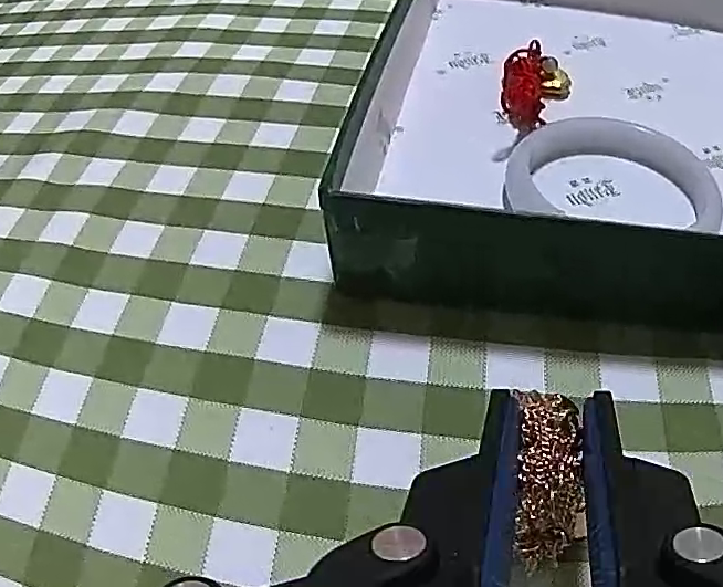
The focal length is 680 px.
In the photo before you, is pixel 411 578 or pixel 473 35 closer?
pixel 411 578

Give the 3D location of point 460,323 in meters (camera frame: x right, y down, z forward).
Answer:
(0.026, 0.008, 0.178)

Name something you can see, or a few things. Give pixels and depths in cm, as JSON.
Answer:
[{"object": "green checked cloth", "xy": [0, 197], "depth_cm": 22.5}, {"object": "green tray", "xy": [663, 285], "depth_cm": 15.8}]

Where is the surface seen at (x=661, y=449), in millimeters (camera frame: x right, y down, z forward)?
(69, 38, 148)

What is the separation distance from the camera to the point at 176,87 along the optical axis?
10.46 inches

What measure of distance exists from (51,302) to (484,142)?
0.501 ft

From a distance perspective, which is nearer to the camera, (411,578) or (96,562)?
(411,578)

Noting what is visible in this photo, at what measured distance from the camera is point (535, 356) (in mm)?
169

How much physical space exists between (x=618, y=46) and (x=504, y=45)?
0.177 ft

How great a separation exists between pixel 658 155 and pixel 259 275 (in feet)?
0.451

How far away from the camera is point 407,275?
0.575ft

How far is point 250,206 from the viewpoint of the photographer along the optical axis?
0.214m

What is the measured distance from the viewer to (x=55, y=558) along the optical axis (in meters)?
0.138

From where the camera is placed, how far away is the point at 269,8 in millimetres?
316

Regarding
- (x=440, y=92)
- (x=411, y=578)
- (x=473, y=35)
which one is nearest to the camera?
(x=411, y=578)

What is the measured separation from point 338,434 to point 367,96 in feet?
0.323

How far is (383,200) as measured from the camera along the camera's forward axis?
0.157 meters

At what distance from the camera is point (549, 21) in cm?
29.6
